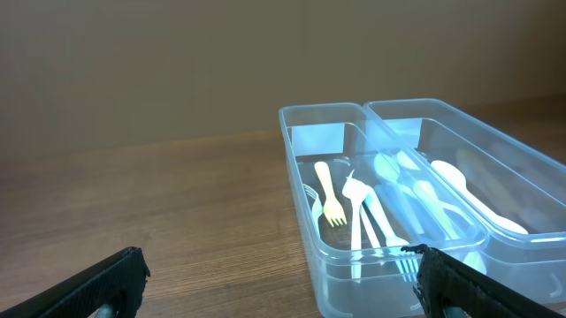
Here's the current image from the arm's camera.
Input: How much further away from here is pixel (96,137) than pixel (84,265)? [cm] Answer in JSON.
Output: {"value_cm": 25.0}
Input: Distance of pixel (72,286) from the lens? [cm] Answer in JSON.
Output: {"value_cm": 6.6}
Input: Depth reading at pixel (116,94)? [cm] Answer in JSON.
Output: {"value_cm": 53.7}
